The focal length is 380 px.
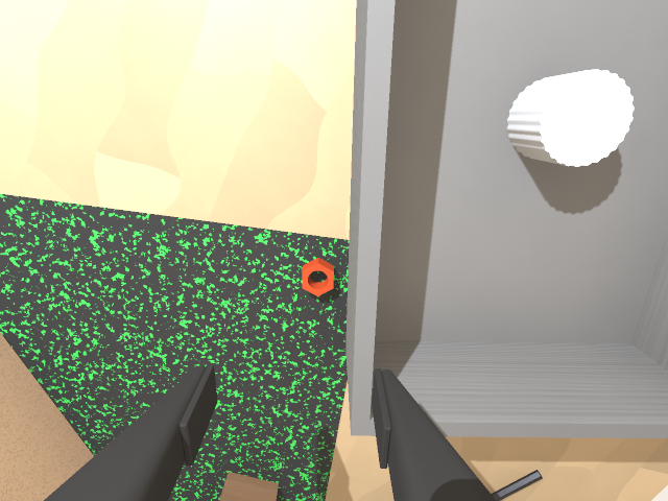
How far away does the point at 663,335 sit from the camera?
0.624 ft

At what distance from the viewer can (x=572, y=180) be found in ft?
0.591

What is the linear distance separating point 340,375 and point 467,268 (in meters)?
0.094

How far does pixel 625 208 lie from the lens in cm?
18.5

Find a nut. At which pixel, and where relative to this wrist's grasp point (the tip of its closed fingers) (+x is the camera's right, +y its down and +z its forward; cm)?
(315, 285), offset (0.3, -2.5, 7.5)

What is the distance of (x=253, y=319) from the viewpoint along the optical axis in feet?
0.682

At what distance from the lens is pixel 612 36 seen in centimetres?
16.0

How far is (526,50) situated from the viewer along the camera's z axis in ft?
0.530

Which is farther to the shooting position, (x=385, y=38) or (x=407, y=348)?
(x=407, y=348)

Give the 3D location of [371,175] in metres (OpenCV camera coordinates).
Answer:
(0.012, -0.024, 0.120)

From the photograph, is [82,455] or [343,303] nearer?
[343,303]

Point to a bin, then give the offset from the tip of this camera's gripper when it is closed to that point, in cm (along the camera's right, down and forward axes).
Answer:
(502,231), offset (9.7, -5.3, 6.7)

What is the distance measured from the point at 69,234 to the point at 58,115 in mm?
57

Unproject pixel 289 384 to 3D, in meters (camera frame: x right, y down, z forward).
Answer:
(-0.026, 0.079, 0.223)

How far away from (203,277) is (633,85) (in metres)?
0.222

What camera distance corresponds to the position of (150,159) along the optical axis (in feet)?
0.588

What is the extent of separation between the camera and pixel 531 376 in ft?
0.598

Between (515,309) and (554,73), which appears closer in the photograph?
(554,73)

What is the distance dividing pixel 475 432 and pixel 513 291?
3.08 inches

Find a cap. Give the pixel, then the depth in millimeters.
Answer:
(571, 117), 143 millimeters
